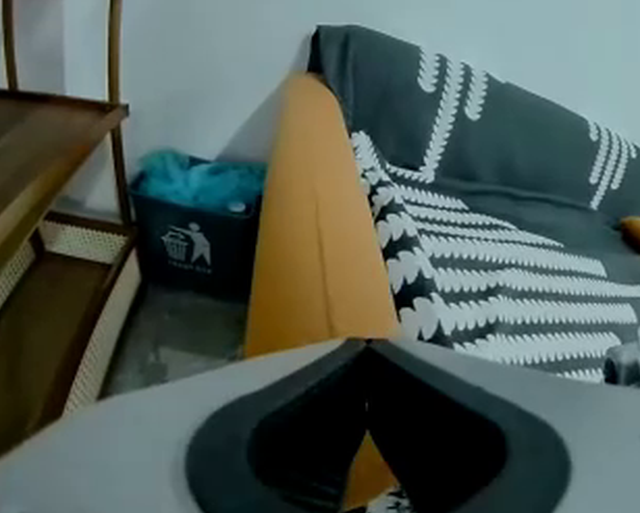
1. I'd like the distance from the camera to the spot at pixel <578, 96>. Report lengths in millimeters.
613 millimeters
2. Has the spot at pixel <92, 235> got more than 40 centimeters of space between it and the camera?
Yes
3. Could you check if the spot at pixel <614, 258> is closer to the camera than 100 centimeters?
Yes
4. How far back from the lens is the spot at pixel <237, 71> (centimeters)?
57.2 centimeters
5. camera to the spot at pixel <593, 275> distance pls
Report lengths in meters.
0.532 meters
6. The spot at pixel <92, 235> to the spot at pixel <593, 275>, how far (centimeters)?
109.7 centimeters
